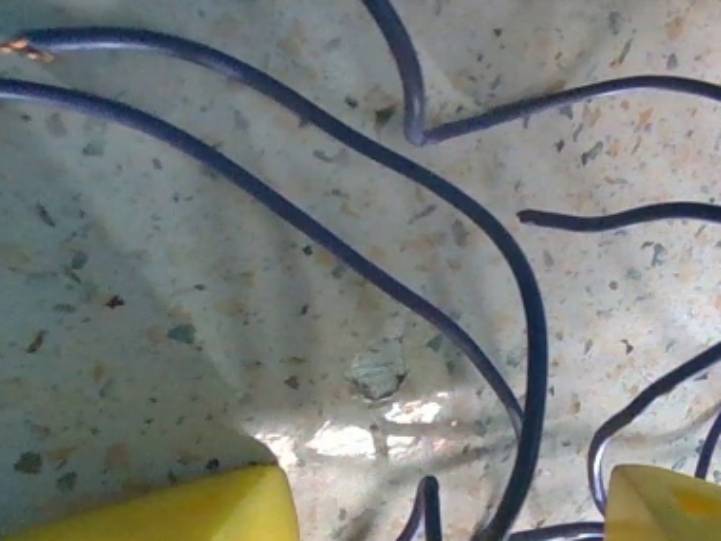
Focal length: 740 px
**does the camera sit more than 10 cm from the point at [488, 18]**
no

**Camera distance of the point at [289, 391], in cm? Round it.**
That's 9 cm.

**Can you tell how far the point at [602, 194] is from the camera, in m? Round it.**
0.10 m or so.

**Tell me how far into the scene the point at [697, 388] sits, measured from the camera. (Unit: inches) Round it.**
Close to 5 in.

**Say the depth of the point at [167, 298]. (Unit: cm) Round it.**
It's roughly 8 cm from the lens.

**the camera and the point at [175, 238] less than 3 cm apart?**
no

